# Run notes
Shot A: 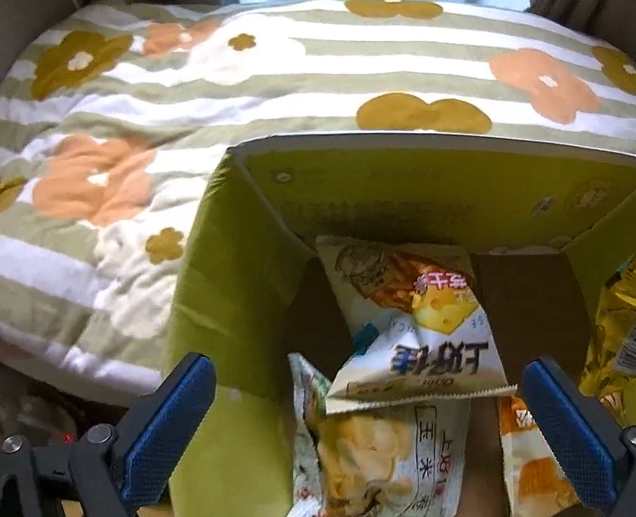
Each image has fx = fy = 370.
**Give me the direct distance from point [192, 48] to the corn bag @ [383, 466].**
Approx. 87.6 cm

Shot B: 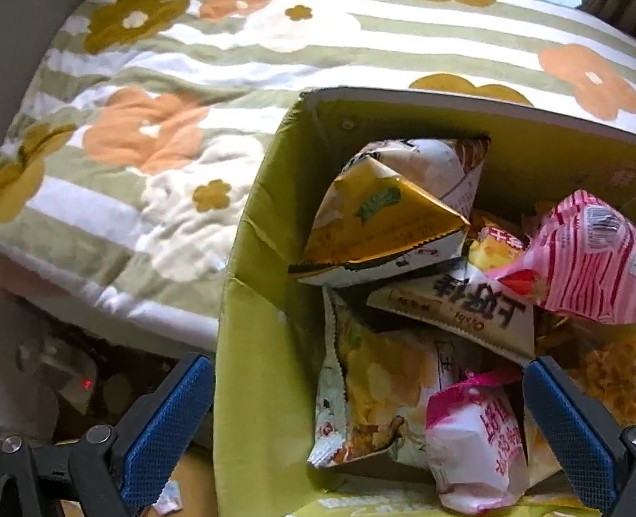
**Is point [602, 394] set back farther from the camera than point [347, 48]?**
No

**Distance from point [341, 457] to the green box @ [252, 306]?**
Approx. 9.4 cm

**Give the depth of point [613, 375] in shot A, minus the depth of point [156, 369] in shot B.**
-66.7 cm

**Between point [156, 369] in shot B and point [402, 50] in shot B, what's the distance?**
Approx. 88.5 cm

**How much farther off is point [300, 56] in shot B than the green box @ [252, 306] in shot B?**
Approx. 48.1 cm

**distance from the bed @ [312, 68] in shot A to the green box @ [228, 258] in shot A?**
Approx. 60.6 cm

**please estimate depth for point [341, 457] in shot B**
Approx. 17.4 cm

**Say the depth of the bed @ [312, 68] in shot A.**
Approx. 65.5 cm

